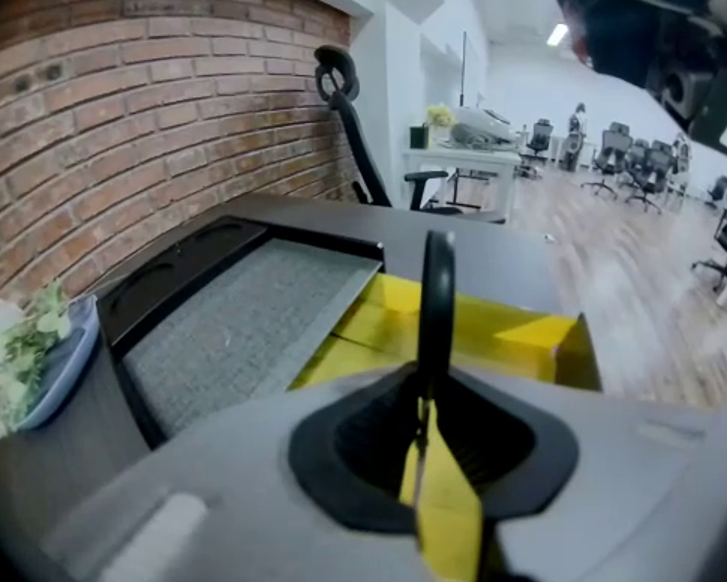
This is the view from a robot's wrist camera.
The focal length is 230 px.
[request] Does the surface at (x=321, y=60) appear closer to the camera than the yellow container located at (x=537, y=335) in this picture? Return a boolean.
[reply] false
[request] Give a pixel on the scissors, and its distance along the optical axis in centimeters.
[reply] no scissors in this image
